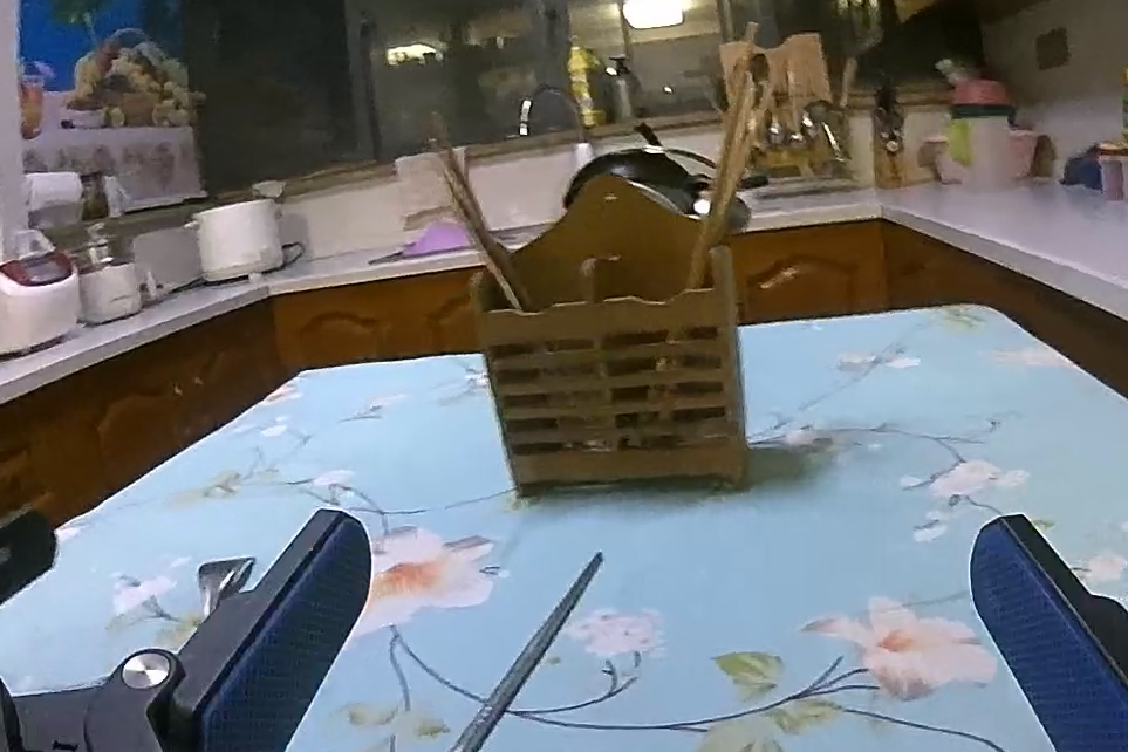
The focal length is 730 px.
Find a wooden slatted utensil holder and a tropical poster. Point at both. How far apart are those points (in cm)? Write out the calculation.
Wooden slatted utensil holder: pixel (622, 378), depth ~ 41.0 cm
Tropical poster: pixel (108, 97), depth ~ 168.8 cm
Difference in the image plane ~ 184.8 cm
Depth difference = 168.8 - 41.0 = 127.8 cm
Distance = sqrt(difference in the image plane**2 + depth difference**2) = sqrt(184.8**2 + 127.8**2) = 224.7 cm
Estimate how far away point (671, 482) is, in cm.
42.2
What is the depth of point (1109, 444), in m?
0.366
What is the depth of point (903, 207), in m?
1.326
